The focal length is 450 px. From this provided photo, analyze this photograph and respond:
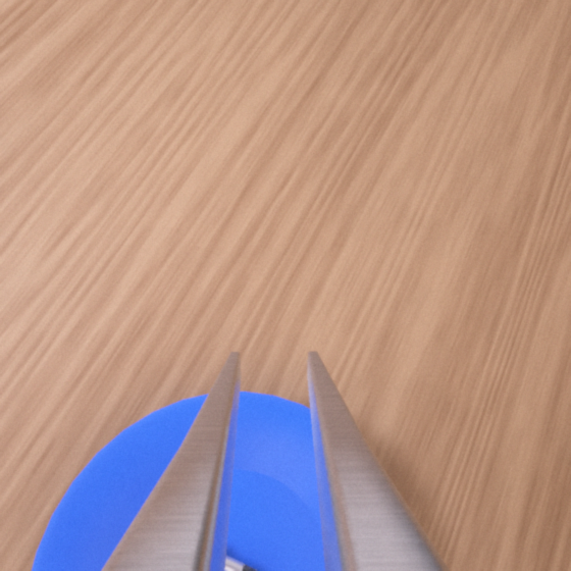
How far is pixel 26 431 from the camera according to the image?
21.5 cm

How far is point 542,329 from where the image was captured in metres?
0.268

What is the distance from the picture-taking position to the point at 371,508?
7.8 cm

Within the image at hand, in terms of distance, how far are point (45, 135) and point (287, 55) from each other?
16.1cm

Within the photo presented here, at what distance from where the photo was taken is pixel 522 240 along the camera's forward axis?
28.5 cm

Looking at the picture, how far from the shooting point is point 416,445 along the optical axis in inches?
9.35

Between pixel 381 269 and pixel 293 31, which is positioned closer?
pixel 381 269

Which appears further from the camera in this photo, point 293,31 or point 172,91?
point 293,31

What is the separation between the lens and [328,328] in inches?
9.85

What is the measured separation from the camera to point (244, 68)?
11.62 inches

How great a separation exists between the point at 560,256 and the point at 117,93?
0.293 metres

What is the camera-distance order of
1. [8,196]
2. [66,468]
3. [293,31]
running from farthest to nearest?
[293,31] → [8,196] → [66,468]

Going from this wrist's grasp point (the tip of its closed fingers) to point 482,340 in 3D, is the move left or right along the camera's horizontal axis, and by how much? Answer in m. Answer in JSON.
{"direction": "right", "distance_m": 0.117}

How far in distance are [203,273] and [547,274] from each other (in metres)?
0.209

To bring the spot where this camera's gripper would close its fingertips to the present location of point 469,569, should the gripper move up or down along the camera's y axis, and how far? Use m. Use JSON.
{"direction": "down", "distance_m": 0.117}

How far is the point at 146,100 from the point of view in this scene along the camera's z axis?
27.8 centimetres

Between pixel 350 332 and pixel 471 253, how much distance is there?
94mm

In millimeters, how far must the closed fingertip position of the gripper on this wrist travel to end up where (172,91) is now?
216

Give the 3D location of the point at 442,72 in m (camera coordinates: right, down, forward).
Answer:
(0.110, -0.149, 0.317)

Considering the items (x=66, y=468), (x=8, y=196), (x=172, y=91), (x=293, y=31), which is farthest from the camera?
(x=293, y=31)

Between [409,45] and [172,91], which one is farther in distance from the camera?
[409,45]

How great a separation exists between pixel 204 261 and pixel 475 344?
161 millimetres

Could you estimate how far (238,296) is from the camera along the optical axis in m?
0.249

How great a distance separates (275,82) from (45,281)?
187mm

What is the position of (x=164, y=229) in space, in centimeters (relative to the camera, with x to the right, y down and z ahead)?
(-6.8, -3.1, 25.4)

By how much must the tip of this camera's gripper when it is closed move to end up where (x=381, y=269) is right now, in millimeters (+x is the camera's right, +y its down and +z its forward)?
(60, -33, 129)

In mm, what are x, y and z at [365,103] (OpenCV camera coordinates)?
(53, -121, 300)
